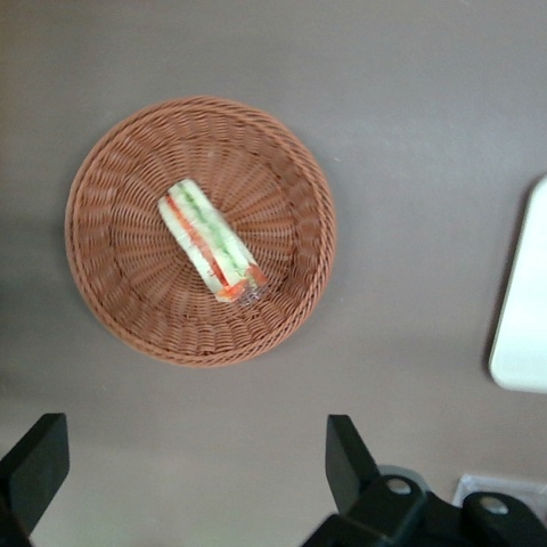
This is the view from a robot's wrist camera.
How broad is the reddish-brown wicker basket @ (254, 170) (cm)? Approx. 29.2 cm
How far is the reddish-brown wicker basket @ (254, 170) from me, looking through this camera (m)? Approx. 0.500 m
